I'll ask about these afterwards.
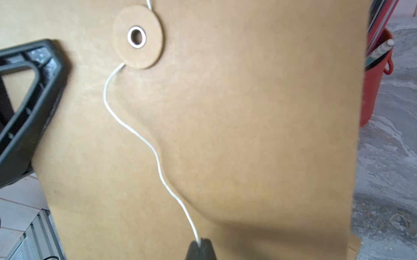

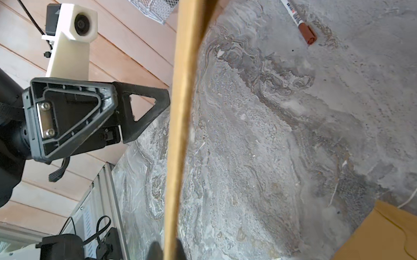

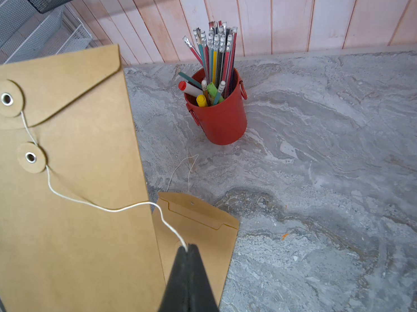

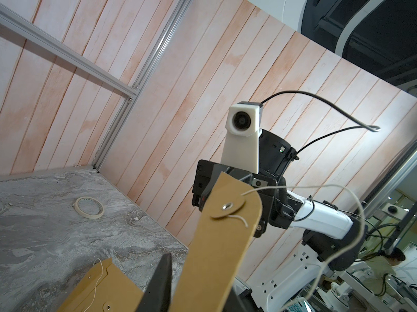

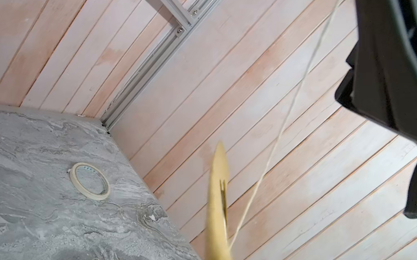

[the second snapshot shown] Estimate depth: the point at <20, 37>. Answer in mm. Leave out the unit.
461

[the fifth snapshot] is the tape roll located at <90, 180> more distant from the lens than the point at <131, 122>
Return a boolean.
false

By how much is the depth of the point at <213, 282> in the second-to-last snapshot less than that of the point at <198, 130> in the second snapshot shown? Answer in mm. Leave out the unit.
427

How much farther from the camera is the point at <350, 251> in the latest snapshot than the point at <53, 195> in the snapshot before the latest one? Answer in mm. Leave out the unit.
202

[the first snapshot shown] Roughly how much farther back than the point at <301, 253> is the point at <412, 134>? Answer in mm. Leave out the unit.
189

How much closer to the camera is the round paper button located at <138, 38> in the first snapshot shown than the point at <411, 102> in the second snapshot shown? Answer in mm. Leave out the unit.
198

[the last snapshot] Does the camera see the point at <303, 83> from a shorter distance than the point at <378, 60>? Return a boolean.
false

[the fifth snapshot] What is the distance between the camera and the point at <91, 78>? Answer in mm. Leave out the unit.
722

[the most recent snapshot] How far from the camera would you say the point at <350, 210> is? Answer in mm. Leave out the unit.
693

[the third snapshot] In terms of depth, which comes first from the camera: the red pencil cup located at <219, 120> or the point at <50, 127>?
point at <50, 127>

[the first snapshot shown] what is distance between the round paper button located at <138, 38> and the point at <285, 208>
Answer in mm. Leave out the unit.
95

